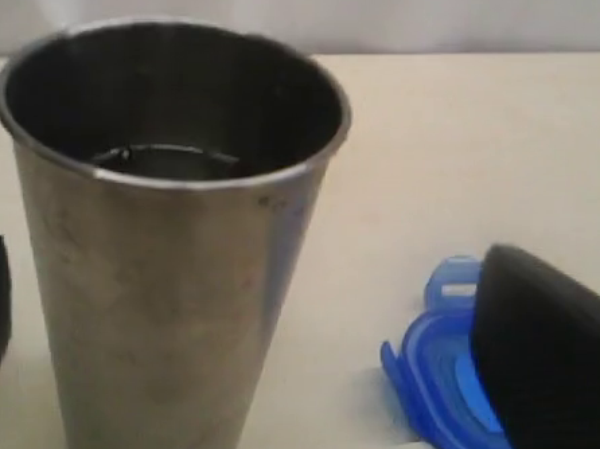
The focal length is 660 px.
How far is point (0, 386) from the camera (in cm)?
25.7
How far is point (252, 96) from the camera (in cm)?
20.5
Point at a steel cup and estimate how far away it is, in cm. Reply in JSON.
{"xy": [152, 319], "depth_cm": 16.1}
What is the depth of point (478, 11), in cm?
57.3
